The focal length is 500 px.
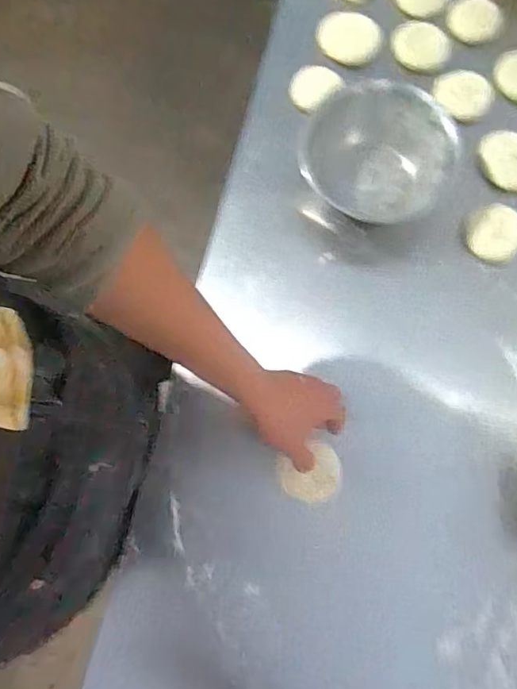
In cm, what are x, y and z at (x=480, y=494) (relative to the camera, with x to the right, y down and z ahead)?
(28.7, 19.0, 63.6)

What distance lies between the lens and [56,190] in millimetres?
333

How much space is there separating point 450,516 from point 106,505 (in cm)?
42.4

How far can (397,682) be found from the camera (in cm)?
60.6

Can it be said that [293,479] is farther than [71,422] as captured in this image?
Yes

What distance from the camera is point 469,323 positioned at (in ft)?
2.198

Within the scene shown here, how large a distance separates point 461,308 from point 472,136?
25.1cm

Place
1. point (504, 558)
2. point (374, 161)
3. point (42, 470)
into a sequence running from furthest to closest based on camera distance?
point (374, 161) → point (504, 558) → point (42, 470)

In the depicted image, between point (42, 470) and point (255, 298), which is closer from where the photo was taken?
point (42, 470)

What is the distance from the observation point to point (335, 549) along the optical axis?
2.246ft

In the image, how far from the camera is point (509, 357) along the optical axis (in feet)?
2.160

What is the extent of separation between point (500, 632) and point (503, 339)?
13.91 inches

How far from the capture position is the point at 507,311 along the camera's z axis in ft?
2.179

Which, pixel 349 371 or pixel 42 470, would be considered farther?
pixel 349 371

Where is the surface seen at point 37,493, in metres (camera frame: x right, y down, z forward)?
(-0.175, 0.117, 0.426)

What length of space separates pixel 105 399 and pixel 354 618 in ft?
1.398

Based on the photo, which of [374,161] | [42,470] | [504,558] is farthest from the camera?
[374,161]

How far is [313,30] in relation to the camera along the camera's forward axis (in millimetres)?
730

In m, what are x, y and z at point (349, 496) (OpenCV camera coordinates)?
(0.128, 0.204, 0.693)

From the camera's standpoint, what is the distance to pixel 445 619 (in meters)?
0.618

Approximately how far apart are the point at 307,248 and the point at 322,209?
0.061 metres

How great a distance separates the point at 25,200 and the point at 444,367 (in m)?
0.541

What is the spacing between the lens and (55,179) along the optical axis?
0.327 meters
